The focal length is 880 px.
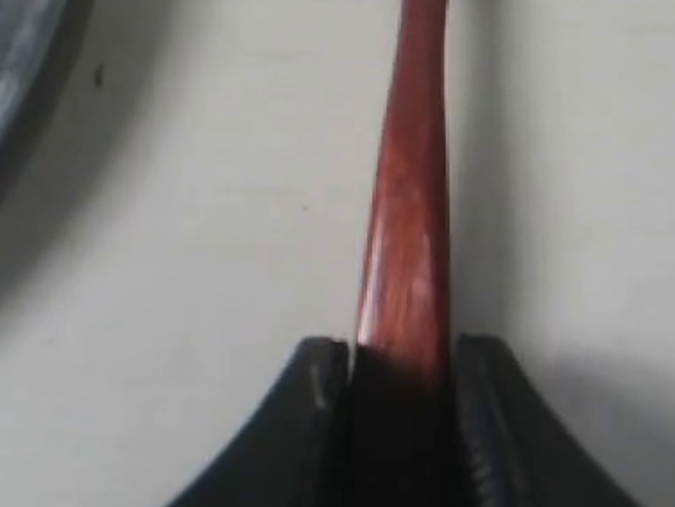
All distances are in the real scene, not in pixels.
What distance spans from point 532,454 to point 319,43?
88 mm

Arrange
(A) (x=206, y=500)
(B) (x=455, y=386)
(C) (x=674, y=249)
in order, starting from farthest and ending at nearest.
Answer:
(C) (x=674, y=249), (B) (x=455, y=386), (A) (x=206, y=500)

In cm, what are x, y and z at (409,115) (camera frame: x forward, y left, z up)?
(11.8, -1.0, 1.9)

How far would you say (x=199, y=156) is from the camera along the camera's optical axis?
0.149 m

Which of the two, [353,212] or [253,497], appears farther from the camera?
[353,212]

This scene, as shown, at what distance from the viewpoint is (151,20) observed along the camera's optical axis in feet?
0.512

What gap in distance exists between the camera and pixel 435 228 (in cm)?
11.2

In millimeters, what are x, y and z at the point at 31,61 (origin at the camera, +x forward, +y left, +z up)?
(144, 49, 31)

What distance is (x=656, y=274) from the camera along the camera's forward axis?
136 millimetres

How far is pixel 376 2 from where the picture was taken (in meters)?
0.153

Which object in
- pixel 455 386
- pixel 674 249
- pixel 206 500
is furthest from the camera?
pixel 674 249

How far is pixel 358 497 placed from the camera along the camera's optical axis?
105 millimetres

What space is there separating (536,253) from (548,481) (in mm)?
61

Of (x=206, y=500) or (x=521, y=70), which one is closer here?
(x=206, y=500)

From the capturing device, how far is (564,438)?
0.091 meters

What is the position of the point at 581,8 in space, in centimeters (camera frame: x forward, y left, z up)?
(14.8, -4.2, 4.3)

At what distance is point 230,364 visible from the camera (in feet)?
0.461

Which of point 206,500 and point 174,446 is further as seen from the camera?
point 174,446

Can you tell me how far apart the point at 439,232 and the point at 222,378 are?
4.6 cm

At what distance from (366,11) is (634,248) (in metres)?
0.061

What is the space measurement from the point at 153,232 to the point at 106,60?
33 mm

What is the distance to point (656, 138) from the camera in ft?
0.463

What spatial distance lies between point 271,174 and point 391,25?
0.034 metres
